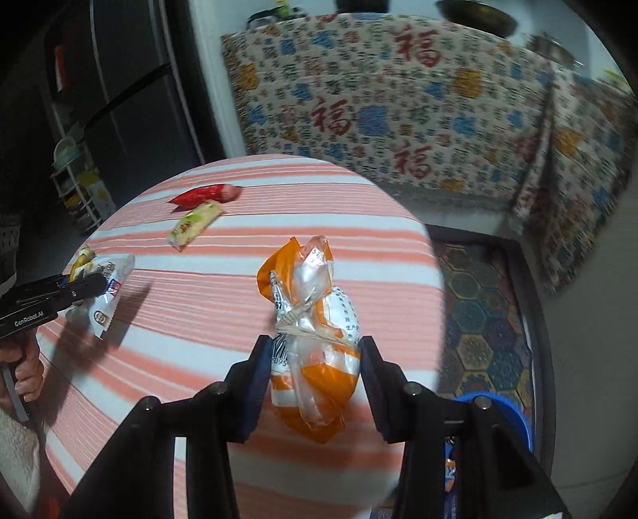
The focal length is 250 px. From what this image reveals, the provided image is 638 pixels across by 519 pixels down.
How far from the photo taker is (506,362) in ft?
1.787

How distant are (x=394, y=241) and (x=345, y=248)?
2.23 inches

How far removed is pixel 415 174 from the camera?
2.196 feet

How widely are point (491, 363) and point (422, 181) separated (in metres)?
0.602

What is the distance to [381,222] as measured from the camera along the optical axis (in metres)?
0.287

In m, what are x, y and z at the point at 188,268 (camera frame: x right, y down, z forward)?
(-0.152, -0.010, 0.267)

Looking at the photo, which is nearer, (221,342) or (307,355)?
(307,355)

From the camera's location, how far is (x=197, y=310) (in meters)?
0.225

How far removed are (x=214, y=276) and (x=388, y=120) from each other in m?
0.616

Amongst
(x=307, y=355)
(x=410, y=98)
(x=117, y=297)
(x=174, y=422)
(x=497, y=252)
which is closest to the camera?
(x=174, y=422)

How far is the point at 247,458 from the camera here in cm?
13.4

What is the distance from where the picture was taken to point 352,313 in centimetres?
12.9

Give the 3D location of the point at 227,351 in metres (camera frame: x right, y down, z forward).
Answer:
(-0.075, 0.065, 0.194)

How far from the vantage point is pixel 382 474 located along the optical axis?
0.396 feet

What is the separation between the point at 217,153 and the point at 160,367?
748mm

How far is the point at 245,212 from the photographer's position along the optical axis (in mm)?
329

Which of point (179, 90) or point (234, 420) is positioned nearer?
point (234, 420)

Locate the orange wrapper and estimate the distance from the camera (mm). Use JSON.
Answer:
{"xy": [310, 339], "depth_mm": 115}
